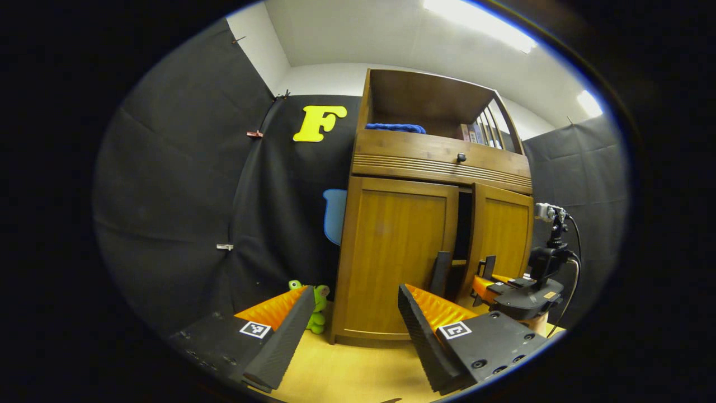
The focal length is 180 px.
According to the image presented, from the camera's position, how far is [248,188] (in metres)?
0.881

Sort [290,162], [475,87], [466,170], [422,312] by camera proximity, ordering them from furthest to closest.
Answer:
[290,162]
[475,87]
[466,170]
[422,312]

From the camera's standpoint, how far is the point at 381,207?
17.29 inches

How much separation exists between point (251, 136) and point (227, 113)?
0.260 metres

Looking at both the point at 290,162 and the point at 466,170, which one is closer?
the point at 466,170

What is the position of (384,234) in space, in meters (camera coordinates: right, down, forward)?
(0.068, 0.086, 0.431)

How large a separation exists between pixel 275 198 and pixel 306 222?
9.14 inches

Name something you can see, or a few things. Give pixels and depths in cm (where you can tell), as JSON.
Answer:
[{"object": "green plush frog", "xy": [318, 305]}, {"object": "wooden shoe cabinet", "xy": [436, 162], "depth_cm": 43.2}, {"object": "pale wood floor", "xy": [358, 375]}]

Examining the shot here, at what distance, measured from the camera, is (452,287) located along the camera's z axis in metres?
0.382

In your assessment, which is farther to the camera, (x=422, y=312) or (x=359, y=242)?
(x=359, y=242)

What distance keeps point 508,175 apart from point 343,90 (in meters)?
1.351

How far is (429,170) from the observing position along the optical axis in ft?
1.417

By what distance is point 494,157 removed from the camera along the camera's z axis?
0.404m

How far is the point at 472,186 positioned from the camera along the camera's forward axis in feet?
1.289

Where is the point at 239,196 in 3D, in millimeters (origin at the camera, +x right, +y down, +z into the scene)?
(-650, -43, 842)

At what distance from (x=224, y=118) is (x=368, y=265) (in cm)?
101.2

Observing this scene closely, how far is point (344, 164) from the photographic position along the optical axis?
97.6cm

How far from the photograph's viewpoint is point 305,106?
40.27 inches
